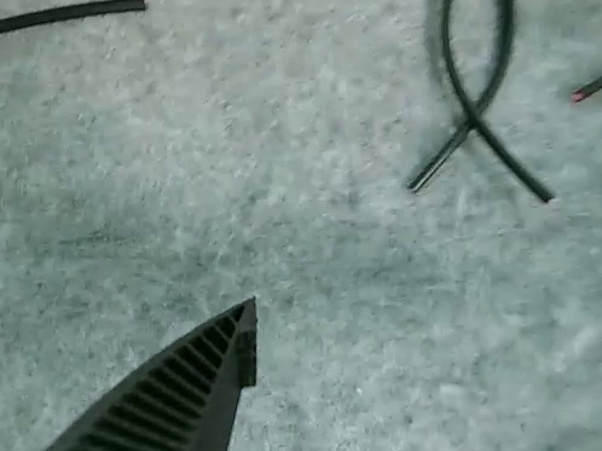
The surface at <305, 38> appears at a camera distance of 20.1 cm.
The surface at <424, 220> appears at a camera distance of 18.2 cm.
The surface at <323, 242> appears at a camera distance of 18.5 cm.
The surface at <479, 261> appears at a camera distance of 17.6 cm.
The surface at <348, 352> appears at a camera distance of 17.6 cm.
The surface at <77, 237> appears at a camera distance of 20.1 cm.
